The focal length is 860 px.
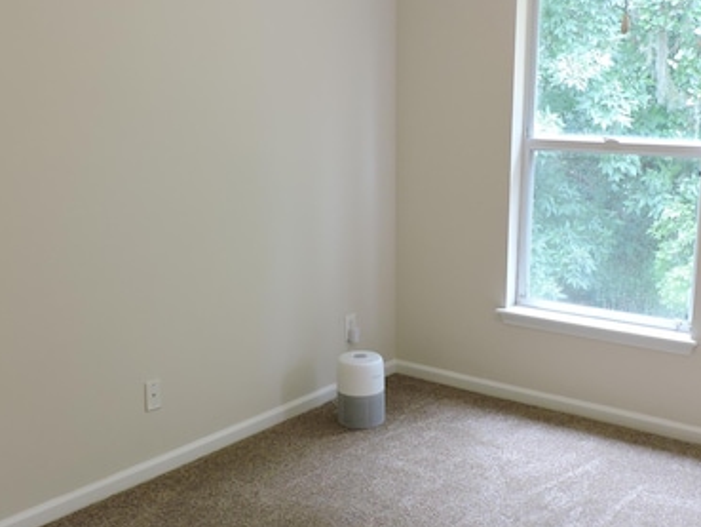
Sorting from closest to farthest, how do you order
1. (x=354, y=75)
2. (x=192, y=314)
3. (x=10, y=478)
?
1. (x=10, y=478)
2. (x=192, y=314)
3. (x=354, y=75)

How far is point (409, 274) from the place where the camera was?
4.37 metres

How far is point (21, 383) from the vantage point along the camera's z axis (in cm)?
282

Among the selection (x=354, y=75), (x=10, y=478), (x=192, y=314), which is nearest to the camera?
(x=10, y=478)

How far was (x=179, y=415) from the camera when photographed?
3.37m

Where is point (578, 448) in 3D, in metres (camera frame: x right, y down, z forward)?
(0.95, 0.77, 3.48)

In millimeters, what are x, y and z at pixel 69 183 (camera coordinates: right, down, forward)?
(-913, -256, 2889)

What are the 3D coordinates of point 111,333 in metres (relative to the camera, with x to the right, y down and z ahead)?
(-0.84, 0.25, 3.08)

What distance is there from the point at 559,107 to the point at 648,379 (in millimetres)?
1266

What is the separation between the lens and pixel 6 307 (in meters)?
2.75

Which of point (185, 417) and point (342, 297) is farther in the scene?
point (342, 297)

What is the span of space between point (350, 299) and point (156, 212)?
1.24 m

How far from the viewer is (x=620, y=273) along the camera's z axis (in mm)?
3744

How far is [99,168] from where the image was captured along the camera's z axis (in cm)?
297

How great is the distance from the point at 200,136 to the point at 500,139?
1.39 meters

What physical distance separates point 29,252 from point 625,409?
98.8 inches

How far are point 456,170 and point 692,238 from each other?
1.14 metres

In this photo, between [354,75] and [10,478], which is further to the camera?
[354,75]

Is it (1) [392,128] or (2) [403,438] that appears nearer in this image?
(2) [403,438]

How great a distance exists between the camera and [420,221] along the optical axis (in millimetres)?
4265

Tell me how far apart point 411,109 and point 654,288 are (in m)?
1.45

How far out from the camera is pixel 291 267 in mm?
3772

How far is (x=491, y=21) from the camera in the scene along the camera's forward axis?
12.7 ft
